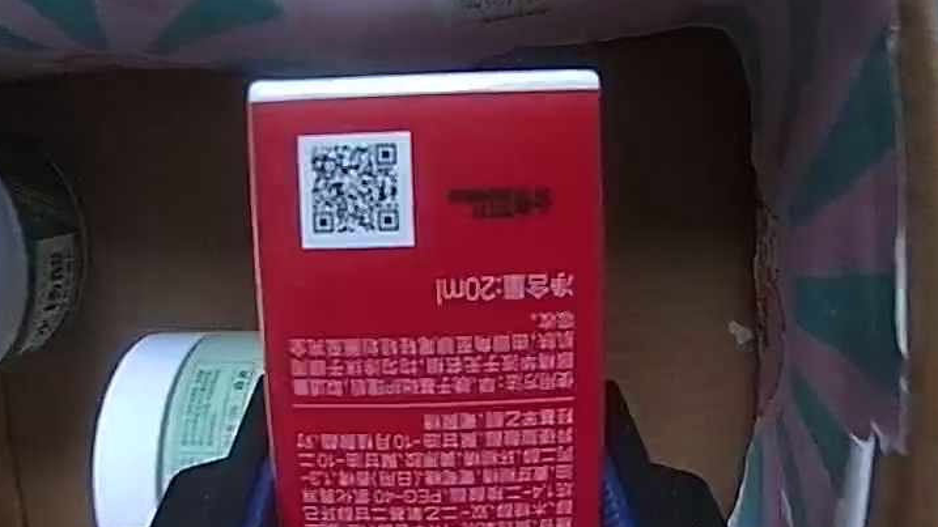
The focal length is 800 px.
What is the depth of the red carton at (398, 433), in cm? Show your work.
Actual size ≈ 3.6 cm
Edges: (271, 439), (600, 426)
Size in pixels = √((600 − 271)² + (439 − 426)²) = 329 px
Distance from the camera = focal length × actual size / size in pixels = 800 × 3.6 / 329 = 8.8 cm
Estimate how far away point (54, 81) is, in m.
0.203
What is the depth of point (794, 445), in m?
0.145
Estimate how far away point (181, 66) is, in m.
0.190
